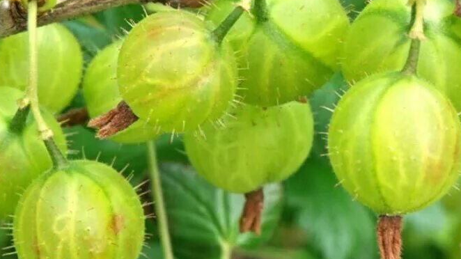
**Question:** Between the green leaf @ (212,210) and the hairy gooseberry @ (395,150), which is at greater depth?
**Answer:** The green leaf

